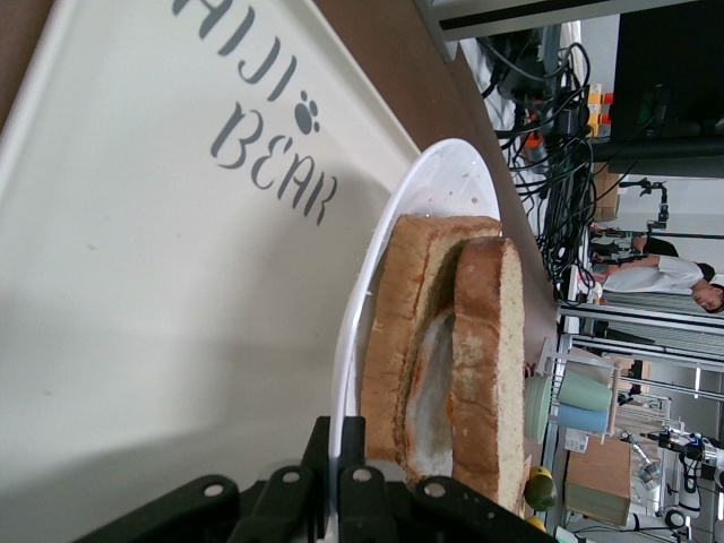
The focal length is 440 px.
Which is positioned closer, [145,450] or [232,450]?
[145,450]

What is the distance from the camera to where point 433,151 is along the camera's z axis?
165 mm

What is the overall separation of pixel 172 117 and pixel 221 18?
1.79 inches

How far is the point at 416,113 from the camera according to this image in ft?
1.056

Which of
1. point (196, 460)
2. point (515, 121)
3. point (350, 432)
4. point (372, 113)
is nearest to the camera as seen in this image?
point (350, 432)

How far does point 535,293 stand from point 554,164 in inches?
10.76

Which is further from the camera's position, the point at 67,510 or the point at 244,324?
the point at 244,324

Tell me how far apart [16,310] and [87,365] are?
0.026m

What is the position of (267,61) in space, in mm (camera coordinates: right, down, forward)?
(-42, -91, 185)

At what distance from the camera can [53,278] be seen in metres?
0.122

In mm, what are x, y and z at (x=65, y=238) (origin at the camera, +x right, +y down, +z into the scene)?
(-86, -11, 124)

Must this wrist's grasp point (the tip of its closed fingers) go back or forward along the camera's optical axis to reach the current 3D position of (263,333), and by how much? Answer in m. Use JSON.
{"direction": "forward", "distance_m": 0.034}

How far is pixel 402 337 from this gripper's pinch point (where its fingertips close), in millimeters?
46

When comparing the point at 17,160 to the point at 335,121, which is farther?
the point at 335,121

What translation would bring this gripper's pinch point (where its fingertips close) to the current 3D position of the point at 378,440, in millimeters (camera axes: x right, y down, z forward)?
(16, 5, 15)

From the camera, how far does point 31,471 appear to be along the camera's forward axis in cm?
12.2

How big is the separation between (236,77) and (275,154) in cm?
3.5

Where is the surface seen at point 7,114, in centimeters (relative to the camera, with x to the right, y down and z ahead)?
(-9.1, -4.1, 11.1)

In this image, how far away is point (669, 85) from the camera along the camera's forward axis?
75.9cm

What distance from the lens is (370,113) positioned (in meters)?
0.257

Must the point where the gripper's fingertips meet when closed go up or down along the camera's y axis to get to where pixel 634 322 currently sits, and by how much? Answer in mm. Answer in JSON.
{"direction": "down", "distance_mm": 70}

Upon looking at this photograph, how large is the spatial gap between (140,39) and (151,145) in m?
0.032

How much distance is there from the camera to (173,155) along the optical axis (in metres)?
0.151

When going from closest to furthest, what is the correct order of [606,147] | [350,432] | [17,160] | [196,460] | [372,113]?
[17,160]
[350,432]
[196,460]
[372,113]
[606,147]

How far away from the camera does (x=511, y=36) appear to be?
44.7 centimetres

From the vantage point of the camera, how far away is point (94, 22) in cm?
12.5

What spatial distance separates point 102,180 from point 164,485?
0.110m
